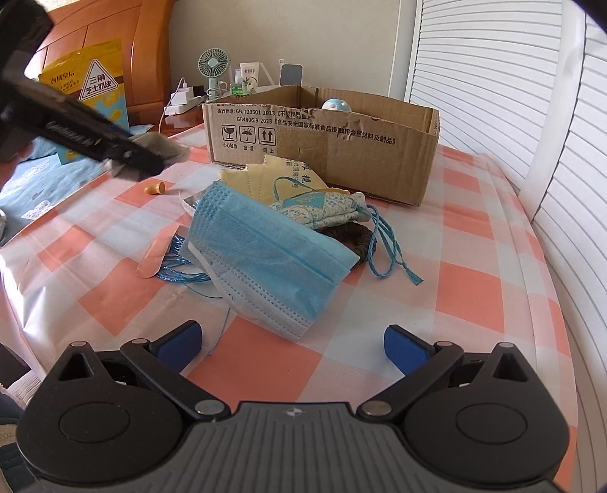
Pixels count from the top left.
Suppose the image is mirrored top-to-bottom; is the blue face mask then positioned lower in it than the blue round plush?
no
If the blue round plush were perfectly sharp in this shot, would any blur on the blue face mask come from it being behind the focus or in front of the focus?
in front of the focus
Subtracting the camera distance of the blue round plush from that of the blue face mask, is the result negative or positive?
negative
